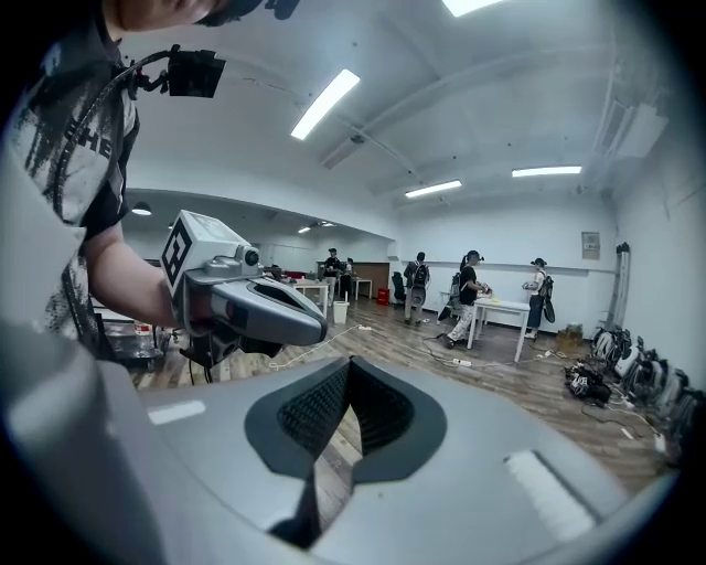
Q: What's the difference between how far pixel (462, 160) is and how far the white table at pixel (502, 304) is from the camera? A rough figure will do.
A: Close to 0.7 metres.
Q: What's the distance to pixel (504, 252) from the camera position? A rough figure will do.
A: It's 3.2 metres away.
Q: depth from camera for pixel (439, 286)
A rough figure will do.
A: Approximately 4.6 metres.
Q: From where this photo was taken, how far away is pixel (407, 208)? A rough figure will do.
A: I'd say 5.1 metres.
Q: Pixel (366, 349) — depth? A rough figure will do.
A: It's roughly 2.3 metres from the lens.
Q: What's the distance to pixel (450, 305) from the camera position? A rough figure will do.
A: Estimated at 2.5 metres.
